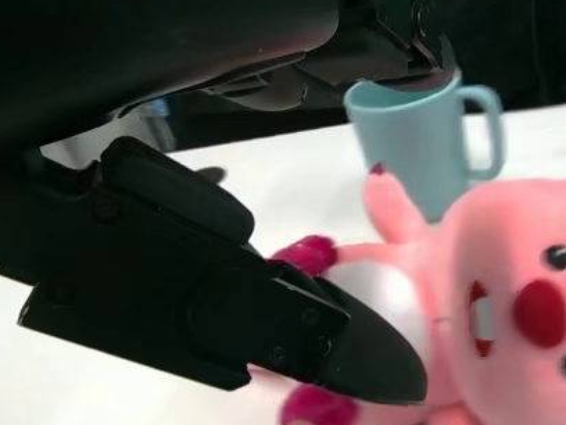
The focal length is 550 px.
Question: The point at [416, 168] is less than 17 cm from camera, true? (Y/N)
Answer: N

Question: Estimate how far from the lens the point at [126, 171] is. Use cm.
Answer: 9.4 cm

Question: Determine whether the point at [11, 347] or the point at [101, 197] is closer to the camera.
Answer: The point at [101, 197]

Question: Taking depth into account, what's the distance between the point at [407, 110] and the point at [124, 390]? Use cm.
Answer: 23.9 cm

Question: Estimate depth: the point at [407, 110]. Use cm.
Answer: 32.9 cm

